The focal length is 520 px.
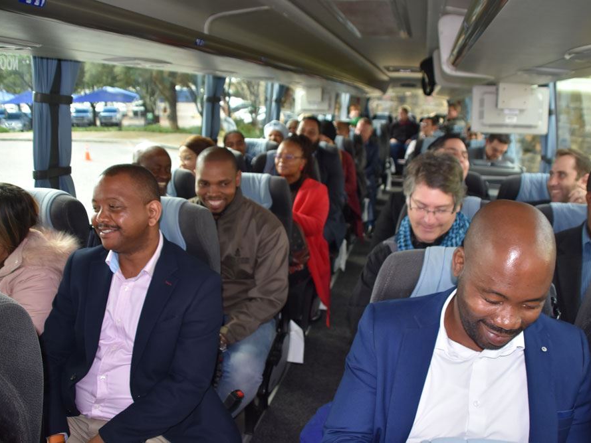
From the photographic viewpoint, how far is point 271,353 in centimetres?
305

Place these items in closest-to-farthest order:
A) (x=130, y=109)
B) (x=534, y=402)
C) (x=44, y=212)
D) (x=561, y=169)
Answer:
(x=534, y=402) → (x=44, y=212) → (x=561, y=169) → (x=130, y=109)

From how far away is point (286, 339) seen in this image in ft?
11.1

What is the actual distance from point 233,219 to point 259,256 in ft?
0.90

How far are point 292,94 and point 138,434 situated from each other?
29.9ft

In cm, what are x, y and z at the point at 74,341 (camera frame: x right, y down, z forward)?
(-97, 52, 229)

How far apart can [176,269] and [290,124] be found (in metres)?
6.14

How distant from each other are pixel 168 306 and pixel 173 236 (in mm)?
587

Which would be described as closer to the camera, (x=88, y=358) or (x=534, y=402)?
(x=534, y=402)

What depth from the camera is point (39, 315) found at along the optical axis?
2.32 meters

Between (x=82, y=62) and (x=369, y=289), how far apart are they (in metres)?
2.89

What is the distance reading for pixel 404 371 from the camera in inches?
58.6

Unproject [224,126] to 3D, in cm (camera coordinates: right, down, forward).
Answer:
(-98, -131, 715)

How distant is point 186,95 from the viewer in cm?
613

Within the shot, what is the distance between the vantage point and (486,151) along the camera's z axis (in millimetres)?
6680

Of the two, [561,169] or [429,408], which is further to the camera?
[561,169]

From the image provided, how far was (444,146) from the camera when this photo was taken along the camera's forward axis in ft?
13.1

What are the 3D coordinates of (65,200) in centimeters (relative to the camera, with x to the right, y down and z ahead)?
(-118, -11, 267)

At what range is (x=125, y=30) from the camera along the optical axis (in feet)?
8.22

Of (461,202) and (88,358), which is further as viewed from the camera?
(461,202)

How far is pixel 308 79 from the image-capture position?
22.5 feet

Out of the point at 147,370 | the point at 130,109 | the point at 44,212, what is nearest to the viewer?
the point at 147,370

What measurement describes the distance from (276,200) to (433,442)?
8.59ft
